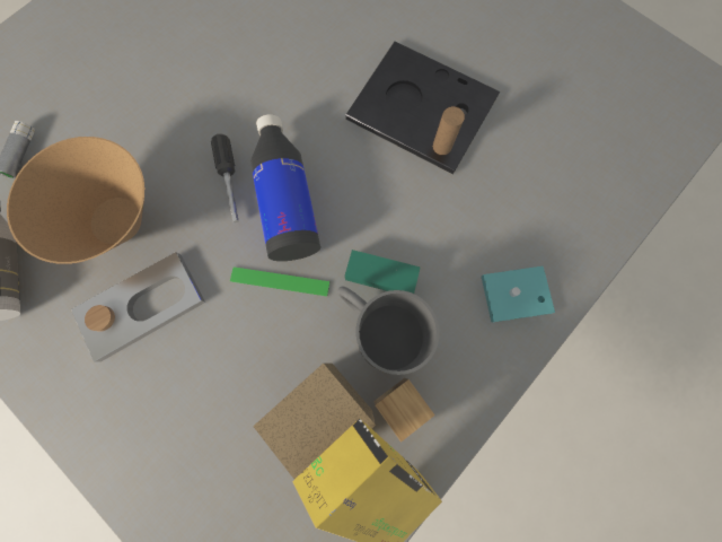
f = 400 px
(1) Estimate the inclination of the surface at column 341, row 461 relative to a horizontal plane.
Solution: 35 deg
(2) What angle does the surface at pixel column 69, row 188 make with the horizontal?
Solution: 60 deg
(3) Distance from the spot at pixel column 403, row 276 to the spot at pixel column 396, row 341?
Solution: 0.076 meters
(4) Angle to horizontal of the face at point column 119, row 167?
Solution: 60 deg
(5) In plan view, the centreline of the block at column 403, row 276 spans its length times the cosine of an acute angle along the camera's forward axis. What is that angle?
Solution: 75 deg
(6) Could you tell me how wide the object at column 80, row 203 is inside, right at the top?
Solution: 0.142 meters
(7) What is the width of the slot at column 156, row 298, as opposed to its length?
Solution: 0.035 meters
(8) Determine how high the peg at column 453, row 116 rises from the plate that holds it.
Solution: 0.063 meters
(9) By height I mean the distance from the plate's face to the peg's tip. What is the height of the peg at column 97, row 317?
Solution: 0.008 meters
